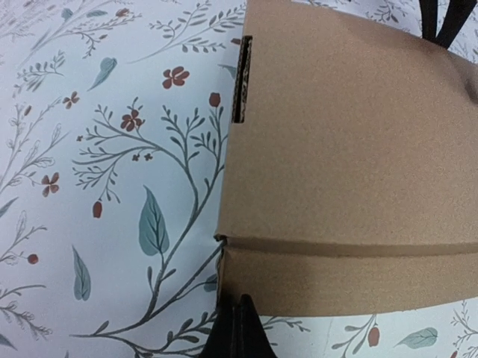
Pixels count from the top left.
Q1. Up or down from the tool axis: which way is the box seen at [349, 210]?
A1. up

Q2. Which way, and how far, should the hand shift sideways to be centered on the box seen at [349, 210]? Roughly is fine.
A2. 0.04 m right

